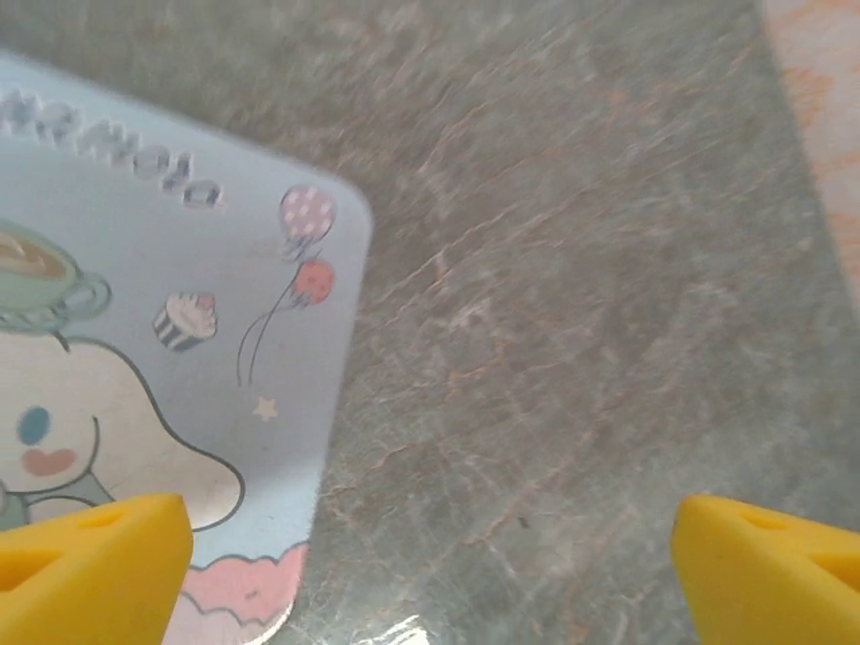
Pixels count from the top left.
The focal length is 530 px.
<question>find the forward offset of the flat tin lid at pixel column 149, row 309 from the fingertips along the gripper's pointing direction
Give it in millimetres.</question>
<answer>48</answer>
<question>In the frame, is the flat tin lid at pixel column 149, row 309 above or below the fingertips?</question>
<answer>above</answer>
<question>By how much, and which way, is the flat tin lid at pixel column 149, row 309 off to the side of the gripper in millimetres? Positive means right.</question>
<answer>-69</answer>
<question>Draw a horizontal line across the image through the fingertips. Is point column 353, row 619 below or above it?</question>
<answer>below</answer>
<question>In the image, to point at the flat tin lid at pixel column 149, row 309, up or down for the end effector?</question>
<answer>up</answer>
